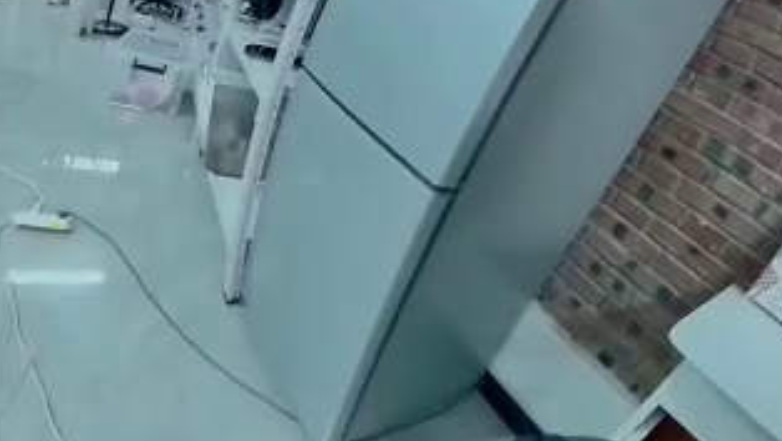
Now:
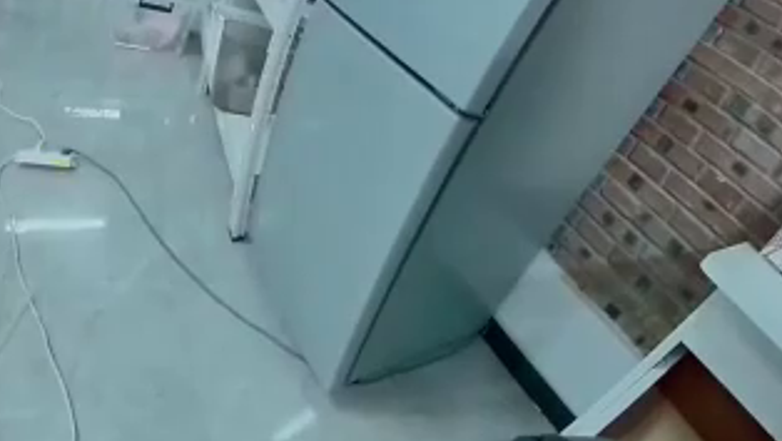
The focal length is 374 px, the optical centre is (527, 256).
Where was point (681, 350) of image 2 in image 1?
[661, 412]
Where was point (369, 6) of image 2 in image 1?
[348, 78]
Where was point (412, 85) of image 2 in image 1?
[389, 161]
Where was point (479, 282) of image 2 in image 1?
[473, 334]
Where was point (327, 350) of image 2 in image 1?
[321, 409]
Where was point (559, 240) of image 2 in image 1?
[548, 291]
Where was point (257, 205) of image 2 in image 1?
[250, 268]
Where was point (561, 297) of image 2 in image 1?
[554, 348]
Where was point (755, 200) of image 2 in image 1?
[739, 241]
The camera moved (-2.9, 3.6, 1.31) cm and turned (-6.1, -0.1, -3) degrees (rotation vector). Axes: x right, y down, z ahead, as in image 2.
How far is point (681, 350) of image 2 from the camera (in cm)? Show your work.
Same point in image 1: (661, 412)
Lens distortion: too large to triangulate
Estimated depth ≈ 39.8 cm
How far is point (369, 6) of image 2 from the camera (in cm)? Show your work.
Same point in image 1: (348, 78)
Lens distortion: too large to triangulate
Estimated depth ≈ 52.0 cm
